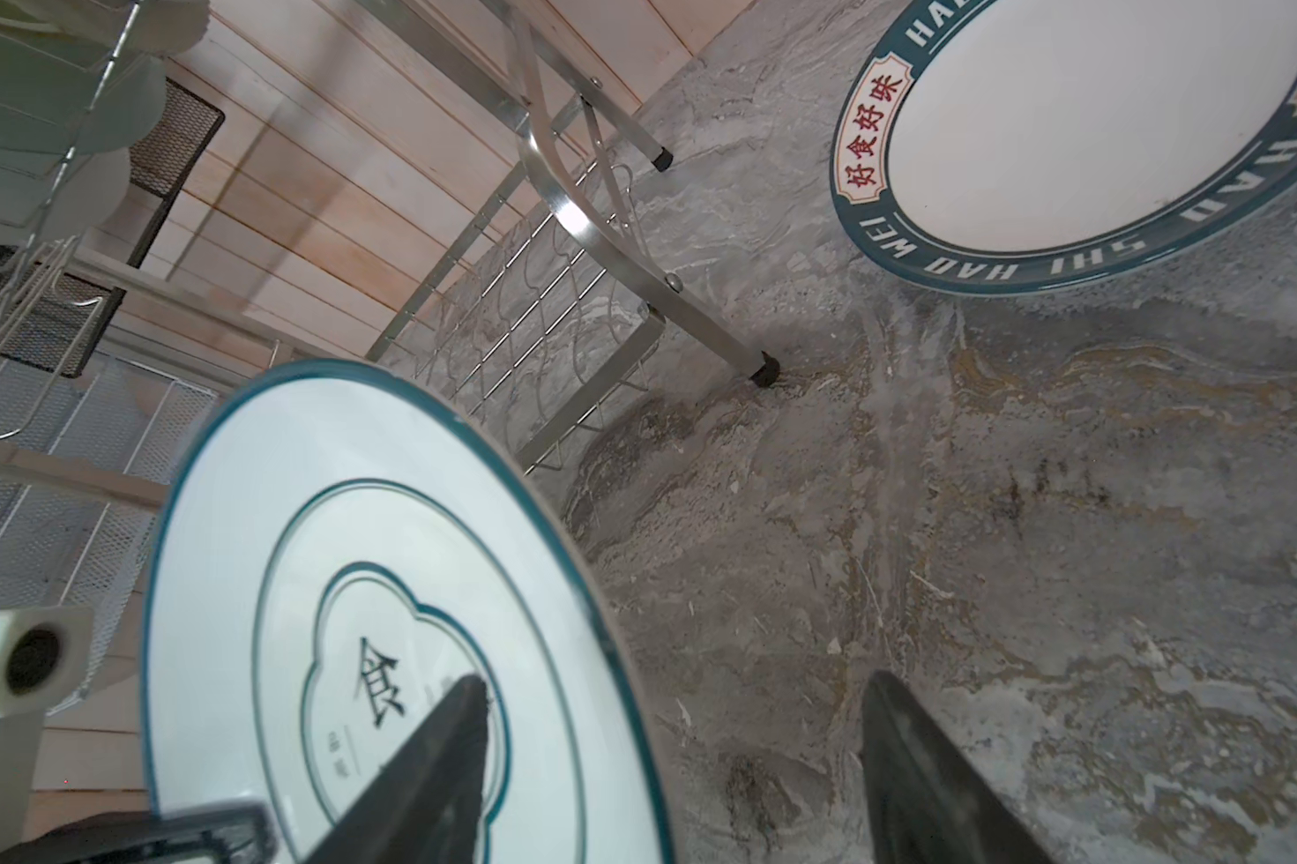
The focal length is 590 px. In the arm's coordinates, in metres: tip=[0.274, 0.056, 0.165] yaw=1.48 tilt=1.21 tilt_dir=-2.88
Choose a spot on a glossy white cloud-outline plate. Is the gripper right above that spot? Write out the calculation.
Glossy white cloud-outline plate: pixel (339, 487)
Where the gripper would land: (991, 753)
Offset right in the picture: about -0.096 m
Offset up in the picture: about 0.055 m
Picture right, in the arm's axes = (cos(yaw), sin(yaw)) = (cos(1.48), sin(1.48)) = (0.091, 0.996)
Picture up, in the arm's axes = (-sin(yaw), cos(yaw)) = (-0.996, 0.091)
Move = offset right * picture right + offset up * picture up = -0.096 * (0.091, 0.996) + 0.055 * (-0.996, 0.091) = (-0.064, -0.091) m
Target = tip + move = (0.274, 0.056) + (-0.064, -0.091) = (0.210, -0.035) m
Distance to move = sqrt((-0.064)^2 + (-0.091)^2) = 0.111 m
Lined up (within 0.02 m)? 0.111 >= 0.02, so no
